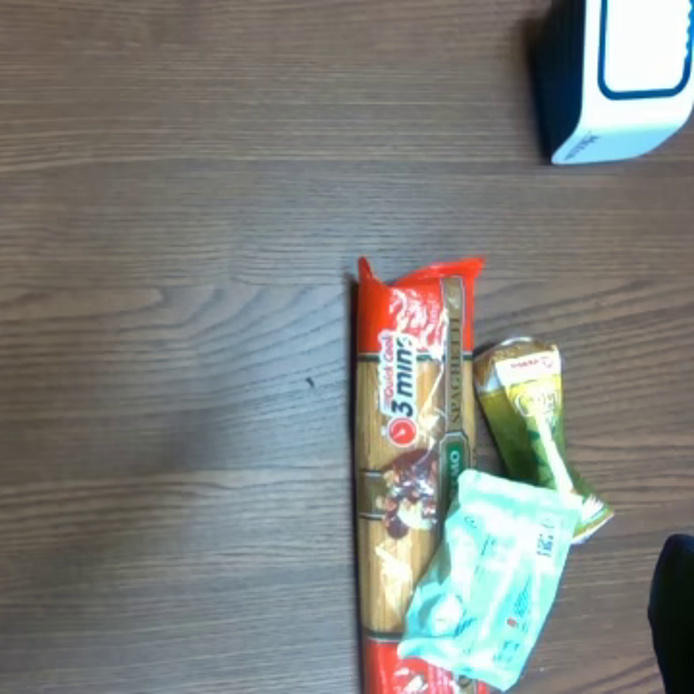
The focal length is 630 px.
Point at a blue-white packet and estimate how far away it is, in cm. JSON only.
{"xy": [486, 588], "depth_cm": 38.4}
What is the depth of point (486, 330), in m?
0.461
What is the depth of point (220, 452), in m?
0.422
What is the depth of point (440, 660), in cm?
38.3
